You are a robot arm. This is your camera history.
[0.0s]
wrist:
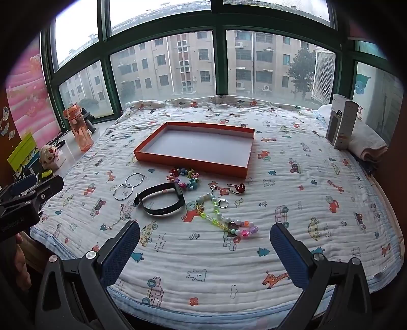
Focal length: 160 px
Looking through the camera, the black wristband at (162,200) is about 30.1 centimetres away.
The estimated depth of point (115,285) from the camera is 16.6 centimetres.
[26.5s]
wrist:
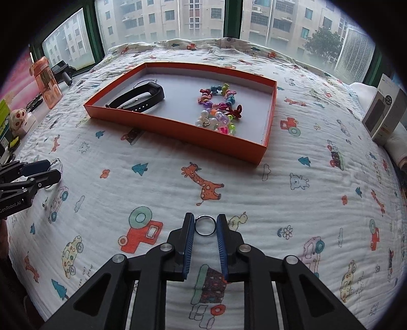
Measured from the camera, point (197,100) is 22.6 centimetres away.
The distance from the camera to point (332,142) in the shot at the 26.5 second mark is 18.8 centimetres.
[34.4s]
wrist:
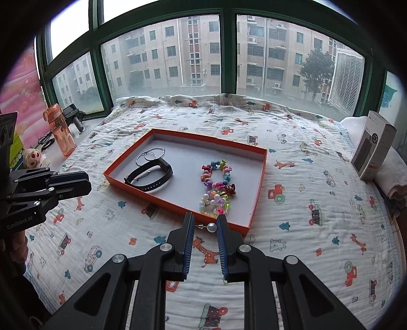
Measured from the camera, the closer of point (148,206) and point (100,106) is point (148,206).
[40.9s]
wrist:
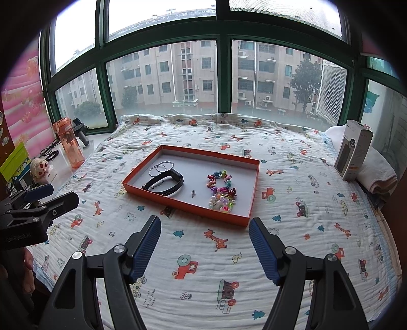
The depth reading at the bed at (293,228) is 26.1 centimetres.
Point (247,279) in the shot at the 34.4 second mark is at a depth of 6.1 centimetres.
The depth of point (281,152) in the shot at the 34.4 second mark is 35.2 centimetres.
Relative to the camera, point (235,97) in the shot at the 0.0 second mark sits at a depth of 64.2 centimetres.
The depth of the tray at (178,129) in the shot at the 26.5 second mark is 16.4 centimetres.
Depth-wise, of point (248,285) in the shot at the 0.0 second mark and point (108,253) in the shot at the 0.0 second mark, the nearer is point (108,253) in the shot at the 0.0 second mark.
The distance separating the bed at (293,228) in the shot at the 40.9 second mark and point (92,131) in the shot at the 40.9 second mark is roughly 110.6 centimetres.
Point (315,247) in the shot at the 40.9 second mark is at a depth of 21.7 centimetres.
